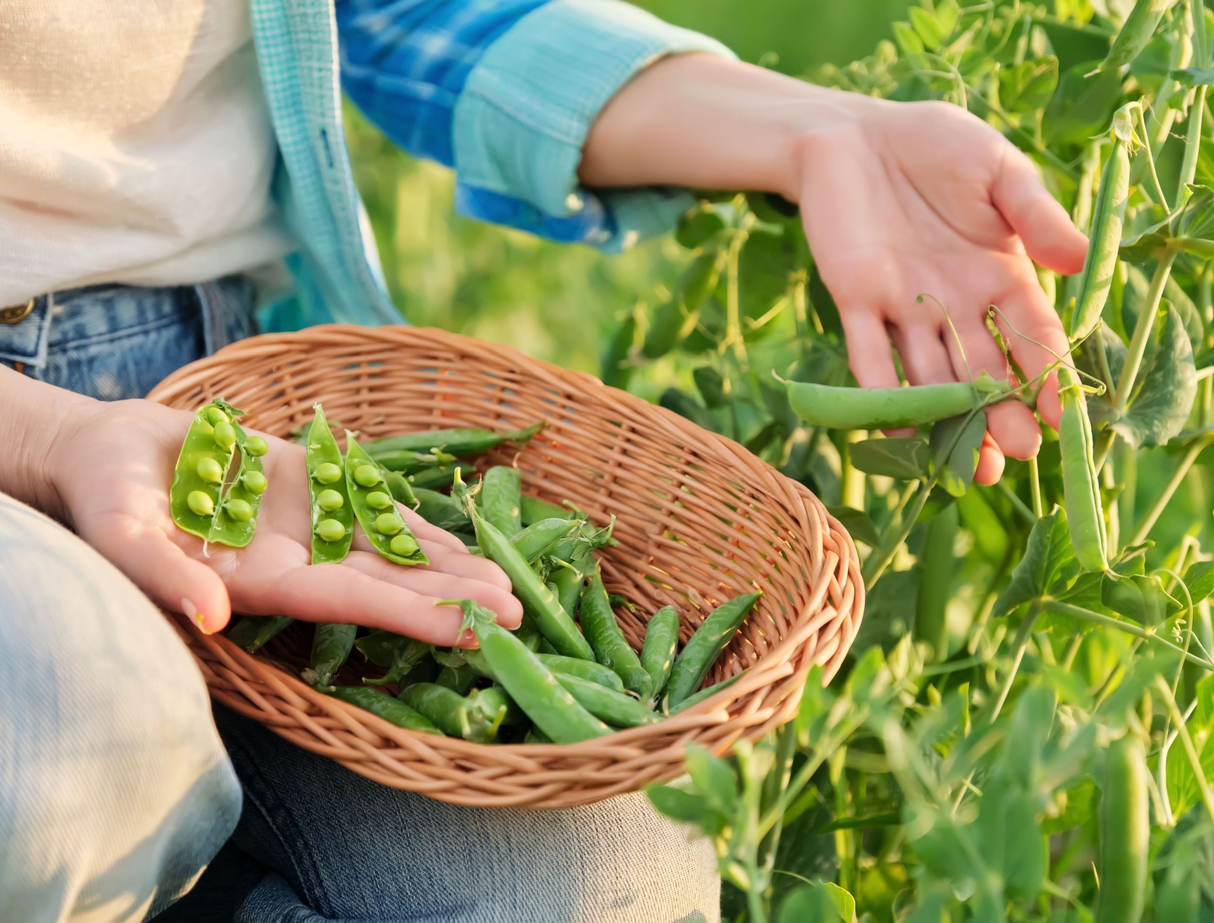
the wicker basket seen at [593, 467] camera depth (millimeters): 522
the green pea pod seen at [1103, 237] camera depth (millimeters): 423
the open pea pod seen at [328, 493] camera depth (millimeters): 440
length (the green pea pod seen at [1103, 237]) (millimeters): 99
